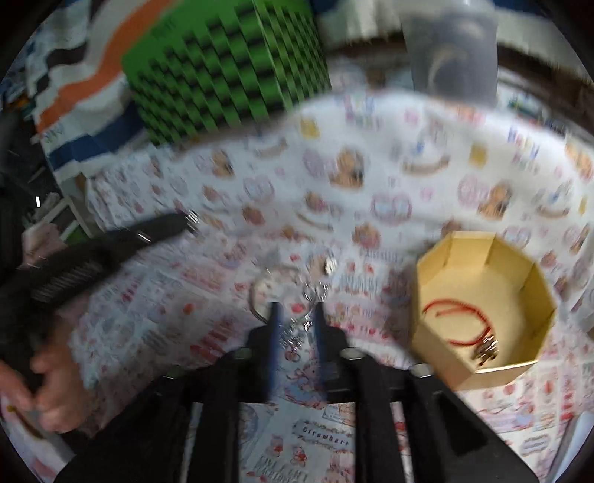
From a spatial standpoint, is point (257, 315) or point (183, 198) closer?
point (257, 315)

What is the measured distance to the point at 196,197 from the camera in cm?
27.2

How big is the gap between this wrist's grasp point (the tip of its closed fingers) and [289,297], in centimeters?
7.1

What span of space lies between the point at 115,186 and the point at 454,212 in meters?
0.56

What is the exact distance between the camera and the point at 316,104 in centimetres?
14.7

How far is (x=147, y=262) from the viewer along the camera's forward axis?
28.3 centimetres

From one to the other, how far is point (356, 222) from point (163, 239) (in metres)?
0.16

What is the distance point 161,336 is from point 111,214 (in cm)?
43.8

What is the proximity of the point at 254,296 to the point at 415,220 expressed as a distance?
162 millimetres

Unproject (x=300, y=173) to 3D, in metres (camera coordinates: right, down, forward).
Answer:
(0.003, -0.069, 0.195)

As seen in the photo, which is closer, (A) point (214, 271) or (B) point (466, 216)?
(B) point (466, 216)

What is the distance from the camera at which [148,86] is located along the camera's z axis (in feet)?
0.47

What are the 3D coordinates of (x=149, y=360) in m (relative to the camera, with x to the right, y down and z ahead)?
(-0.140, 0.104, 0.164)

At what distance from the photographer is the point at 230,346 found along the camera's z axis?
17.1cm

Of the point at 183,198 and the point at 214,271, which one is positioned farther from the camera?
the point at 183,198

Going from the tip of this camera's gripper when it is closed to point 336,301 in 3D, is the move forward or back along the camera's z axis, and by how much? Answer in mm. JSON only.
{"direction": "forward", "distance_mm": 57}

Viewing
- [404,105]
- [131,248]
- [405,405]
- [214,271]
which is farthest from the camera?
[214,271]

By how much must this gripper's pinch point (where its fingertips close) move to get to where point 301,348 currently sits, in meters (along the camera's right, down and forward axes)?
(0.002, 0.037, 0.032)

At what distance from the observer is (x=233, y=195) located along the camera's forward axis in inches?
9.71

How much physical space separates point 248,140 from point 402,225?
160 mm

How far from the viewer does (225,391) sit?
0.194 feet

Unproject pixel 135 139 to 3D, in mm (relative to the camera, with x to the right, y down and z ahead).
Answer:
(-284, -196, 290)

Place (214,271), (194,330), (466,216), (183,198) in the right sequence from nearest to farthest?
(466,216)
(194,330)
(214,271)
(183,198)

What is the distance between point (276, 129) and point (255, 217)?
116 mm

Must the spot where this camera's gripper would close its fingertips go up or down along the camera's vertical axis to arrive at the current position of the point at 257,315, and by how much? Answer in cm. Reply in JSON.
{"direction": "down", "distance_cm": 2.0}

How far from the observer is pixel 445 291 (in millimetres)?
163

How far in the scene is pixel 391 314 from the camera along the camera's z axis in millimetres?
166
